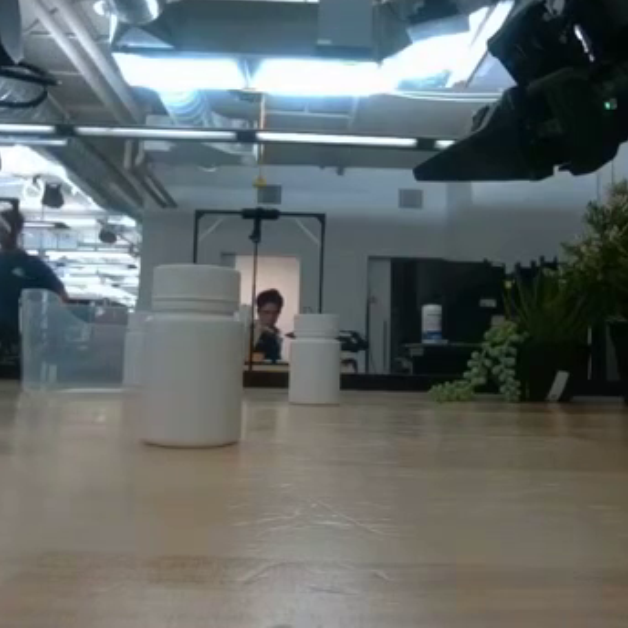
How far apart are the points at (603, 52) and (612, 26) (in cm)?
3.7
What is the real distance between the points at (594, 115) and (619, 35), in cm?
13.3
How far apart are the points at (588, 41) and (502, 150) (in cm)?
11.5
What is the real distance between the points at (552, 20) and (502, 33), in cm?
4.8
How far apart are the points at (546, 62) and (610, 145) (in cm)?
9.1
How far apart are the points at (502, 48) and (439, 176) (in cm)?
10.6
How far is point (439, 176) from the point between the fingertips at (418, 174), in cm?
1.6
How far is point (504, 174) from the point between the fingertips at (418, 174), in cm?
6.2
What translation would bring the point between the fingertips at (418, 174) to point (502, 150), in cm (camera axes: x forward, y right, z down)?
-1.8, 5.7, -1.3
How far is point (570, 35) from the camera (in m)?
0.39
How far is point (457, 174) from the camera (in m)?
0.44
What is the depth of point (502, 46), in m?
0.44
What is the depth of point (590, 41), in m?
0.45
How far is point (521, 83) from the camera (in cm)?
45.5
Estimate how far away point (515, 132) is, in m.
0.41
